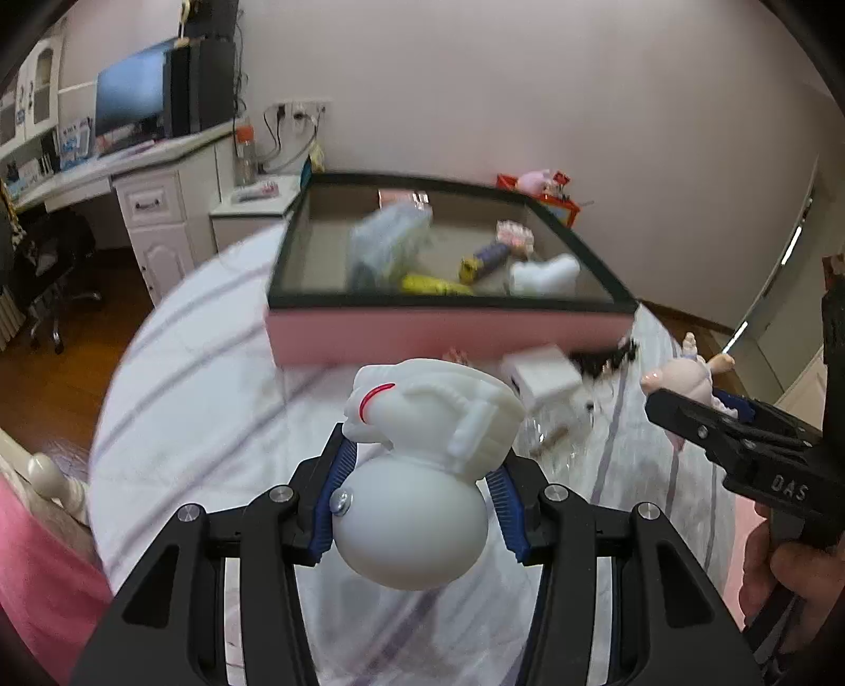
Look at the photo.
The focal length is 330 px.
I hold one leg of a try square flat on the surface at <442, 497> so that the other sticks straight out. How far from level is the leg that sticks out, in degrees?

77

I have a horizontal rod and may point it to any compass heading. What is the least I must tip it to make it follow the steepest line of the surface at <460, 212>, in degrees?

80

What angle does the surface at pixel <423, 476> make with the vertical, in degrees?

80

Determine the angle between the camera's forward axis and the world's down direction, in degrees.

46

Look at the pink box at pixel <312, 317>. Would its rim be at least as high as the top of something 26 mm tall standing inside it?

Yep.

